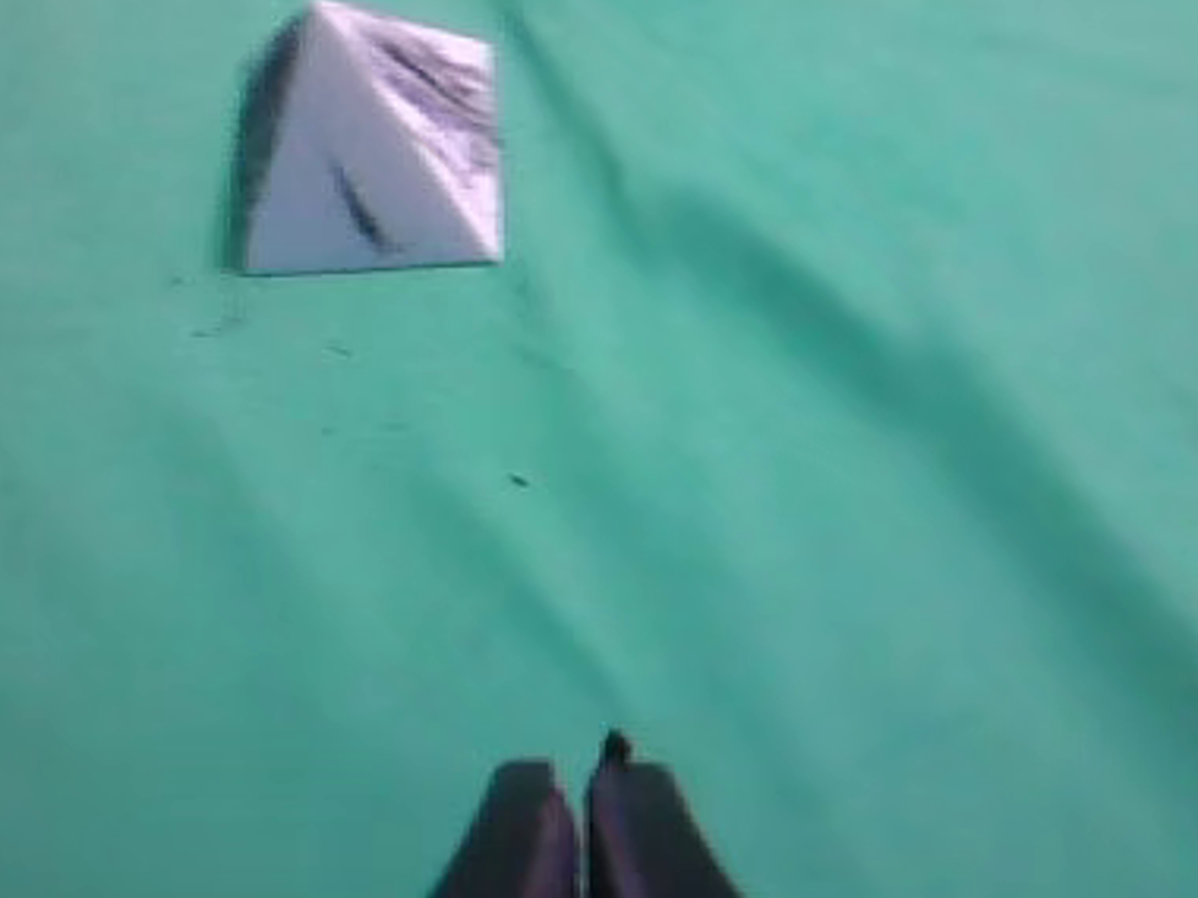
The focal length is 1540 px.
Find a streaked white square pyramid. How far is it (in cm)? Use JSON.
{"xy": [389, 171], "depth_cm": 34.8}
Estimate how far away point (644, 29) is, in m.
0.392
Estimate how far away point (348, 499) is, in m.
0.340
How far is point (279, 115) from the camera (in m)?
0.343
